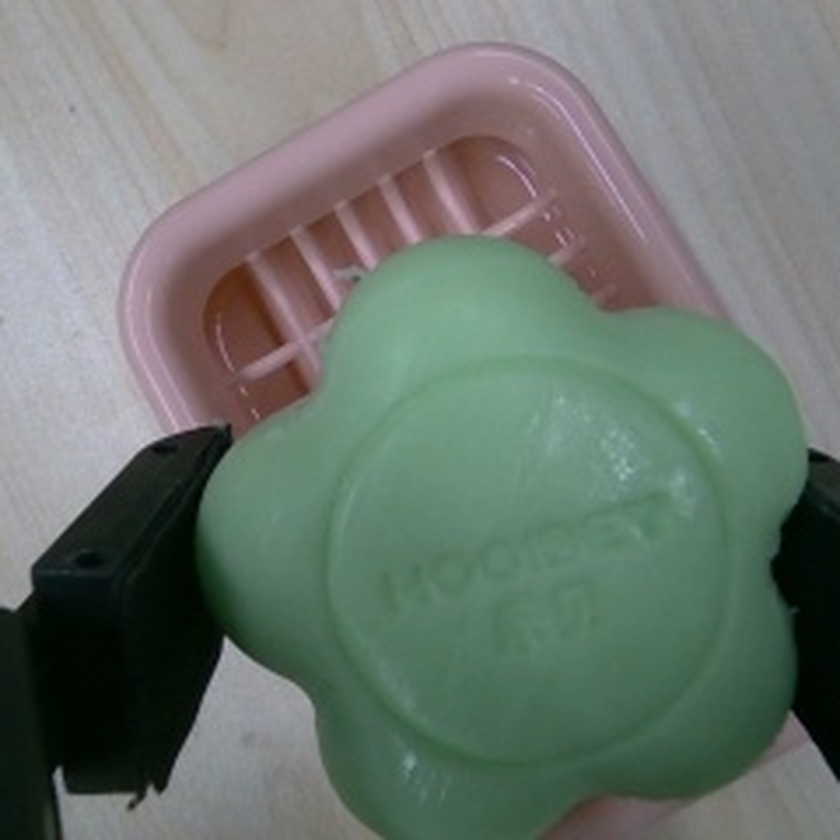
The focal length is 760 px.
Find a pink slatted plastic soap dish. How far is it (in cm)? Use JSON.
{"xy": [477, 148], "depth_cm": 12.9}
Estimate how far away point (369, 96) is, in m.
0.120
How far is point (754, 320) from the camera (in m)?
0.148
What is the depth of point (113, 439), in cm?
15.4
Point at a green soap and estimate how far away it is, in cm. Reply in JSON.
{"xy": [488, 533], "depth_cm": 6.9}
